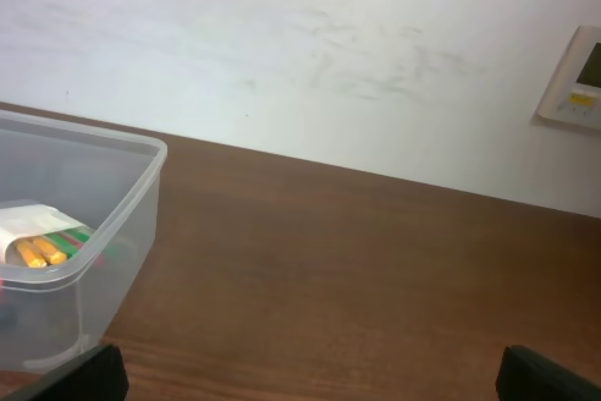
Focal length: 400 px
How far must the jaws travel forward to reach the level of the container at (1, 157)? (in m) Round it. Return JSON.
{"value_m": 0.26}

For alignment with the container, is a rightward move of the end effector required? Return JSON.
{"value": false}

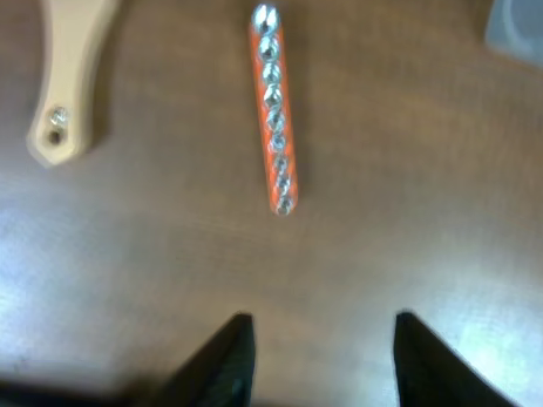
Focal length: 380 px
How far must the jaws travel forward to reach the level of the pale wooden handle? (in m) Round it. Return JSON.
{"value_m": 0.16}

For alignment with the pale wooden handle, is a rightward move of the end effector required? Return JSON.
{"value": false}

